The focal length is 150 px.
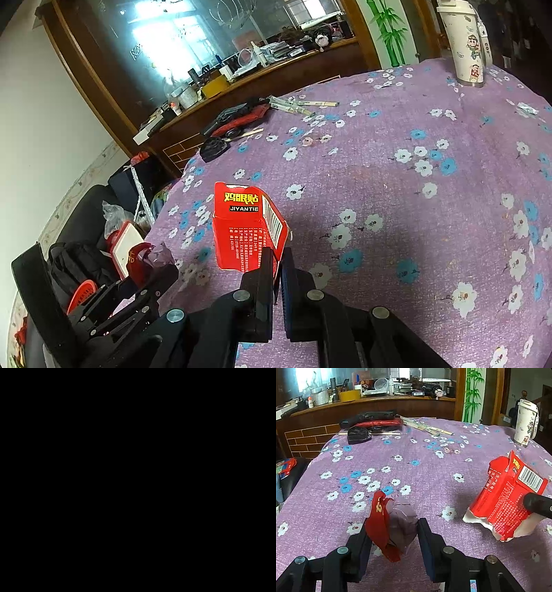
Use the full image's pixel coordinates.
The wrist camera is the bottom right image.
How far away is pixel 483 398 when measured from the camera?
2.557 ft

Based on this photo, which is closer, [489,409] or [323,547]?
[323,547]

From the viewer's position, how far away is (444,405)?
673mm

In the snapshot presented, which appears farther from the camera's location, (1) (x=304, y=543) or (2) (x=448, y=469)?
(2) (x=448, y=469)

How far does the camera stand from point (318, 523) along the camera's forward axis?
16.9 cm

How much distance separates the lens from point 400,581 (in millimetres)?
125

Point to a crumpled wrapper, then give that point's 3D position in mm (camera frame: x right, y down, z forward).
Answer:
[394,523], at (-13, 31, 101)

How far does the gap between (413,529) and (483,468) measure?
259mm

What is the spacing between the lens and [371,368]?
64.0cm

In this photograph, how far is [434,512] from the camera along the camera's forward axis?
0.203 m

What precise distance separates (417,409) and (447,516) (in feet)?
2.006

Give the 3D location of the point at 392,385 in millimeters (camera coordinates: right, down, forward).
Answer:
(-94, -470, 615)

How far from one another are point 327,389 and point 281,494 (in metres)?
0.650

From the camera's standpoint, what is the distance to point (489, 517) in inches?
5.55

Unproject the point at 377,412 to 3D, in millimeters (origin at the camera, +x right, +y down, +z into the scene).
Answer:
(-114, -221, 433)

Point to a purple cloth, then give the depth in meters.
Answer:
(420, 473), 0.274 meters

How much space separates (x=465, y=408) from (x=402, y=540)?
958mm

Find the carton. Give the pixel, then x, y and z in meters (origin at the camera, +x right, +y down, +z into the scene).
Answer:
(504, 492), at (0.094, 0.012, 0.129)

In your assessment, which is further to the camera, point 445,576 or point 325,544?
point 325,544

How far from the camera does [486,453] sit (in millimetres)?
368
